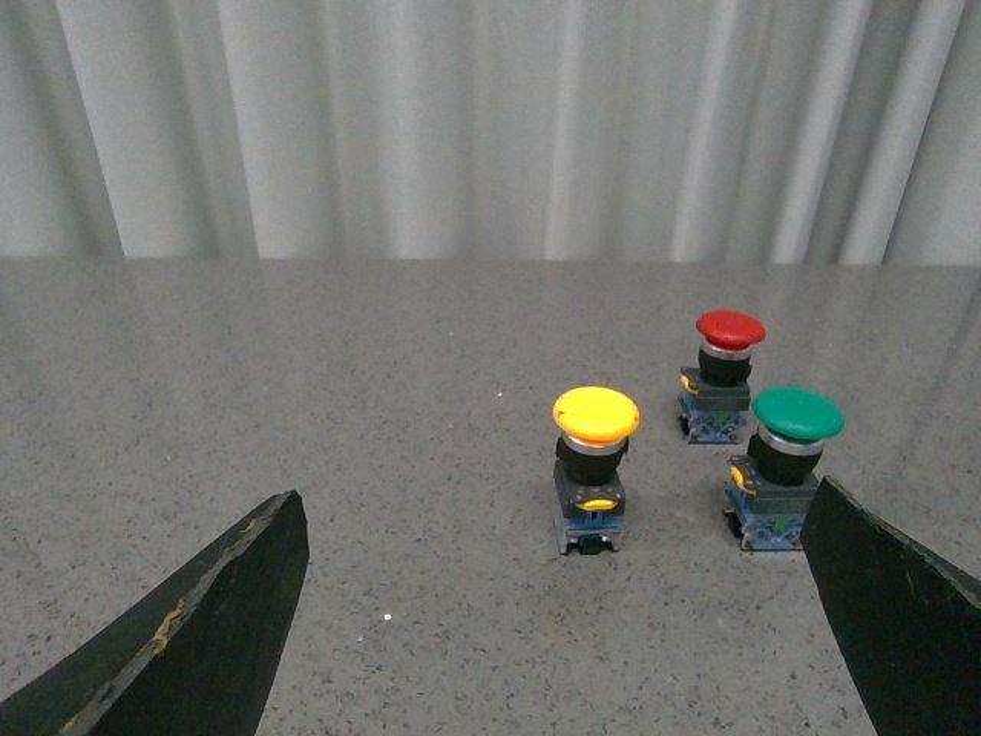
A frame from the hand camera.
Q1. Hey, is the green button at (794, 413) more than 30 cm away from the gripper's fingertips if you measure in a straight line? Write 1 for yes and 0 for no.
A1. 0

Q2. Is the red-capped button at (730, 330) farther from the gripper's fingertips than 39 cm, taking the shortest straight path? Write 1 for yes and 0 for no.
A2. 0

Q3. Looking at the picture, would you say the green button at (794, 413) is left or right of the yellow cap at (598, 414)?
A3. right

